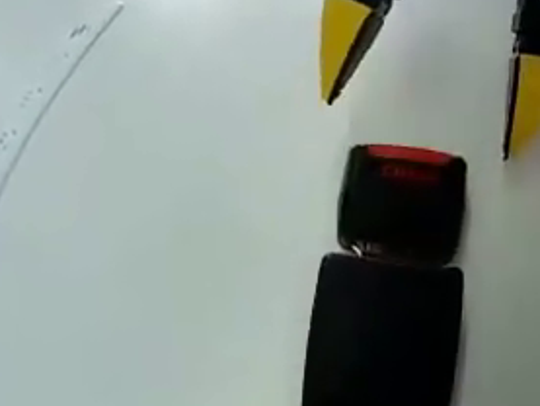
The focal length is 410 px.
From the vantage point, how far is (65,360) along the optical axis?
171 mm

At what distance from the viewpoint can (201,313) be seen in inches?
6.63

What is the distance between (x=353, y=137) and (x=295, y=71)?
2.45 inches

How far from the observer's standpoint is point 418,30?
0.233m

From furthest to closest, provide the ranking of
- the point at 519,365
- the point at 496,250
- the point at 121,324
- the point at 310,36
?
the point at 310,36 → the point at 121,324 → the point at 496,250 → the point at 519,365

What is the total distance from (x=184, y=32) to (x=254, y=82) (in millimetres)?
92

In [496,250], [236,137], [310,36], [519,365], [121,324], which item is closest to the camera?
[519,365]

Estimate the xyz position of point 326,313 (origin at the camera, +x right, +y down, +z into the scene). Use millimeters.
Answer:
(17, 34, 125)

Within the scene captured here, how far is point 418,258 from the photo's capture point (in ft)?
0.486

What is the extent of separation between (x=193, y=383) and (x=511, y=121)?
6.68 inches

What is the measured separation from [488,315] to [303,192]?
0.096 metres

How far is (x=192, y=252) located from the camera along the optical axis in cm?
18.4

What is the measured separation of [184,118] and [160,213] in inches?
2.41

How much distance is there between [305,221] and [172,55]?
16.3cm

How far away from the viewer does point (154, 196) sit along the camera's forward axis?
205mm

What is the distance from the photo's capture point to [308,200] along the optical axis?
0.184 meters

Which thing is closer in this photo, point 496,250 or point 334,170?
point 496,250

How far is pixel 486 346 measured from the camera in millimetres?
134

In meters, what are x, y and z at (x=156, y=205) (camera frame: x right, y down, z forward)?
(-0.057, 0.001, 0.202)

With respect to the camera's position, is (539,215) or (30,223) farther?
(30,223)

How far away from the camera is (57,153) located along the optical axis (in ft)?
0.805

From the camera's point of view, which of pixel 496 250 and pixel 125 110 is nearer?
pixel 496 250

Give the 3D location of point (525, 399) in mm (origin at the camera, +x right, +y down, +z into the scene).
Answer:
(92, 74, 120)
